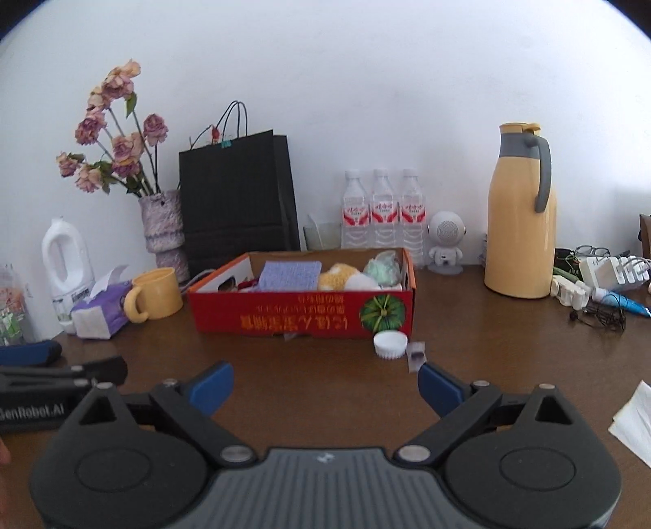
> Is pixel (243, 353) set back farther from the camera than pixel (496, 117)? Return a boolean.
False
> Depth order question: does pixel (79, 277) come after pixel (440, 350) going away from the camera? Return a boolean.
True
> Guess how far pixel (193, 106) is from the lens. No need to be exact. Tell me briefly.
The range from the camera to pixel (193, 106) is 64cm.
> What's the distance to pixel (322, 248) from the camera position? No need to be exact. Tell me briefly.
In this image, the depth of pixel (322, 248) is roughly 68cm.
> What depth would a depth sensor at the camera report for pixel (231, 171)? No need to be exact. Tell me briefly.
From the viewpoint of this photo, pixel (231, 171) is 59cm away.
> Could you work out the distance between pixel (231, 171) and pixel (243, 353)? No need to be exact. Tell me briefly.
Pixel (231, 171) and pixel (243, 353) sit about 40cm from each other.
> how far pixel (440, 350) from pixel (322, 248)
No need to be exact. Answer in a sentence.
A straight line from pixel (440, 350) to pixel (322, 248) would be 40cm long.
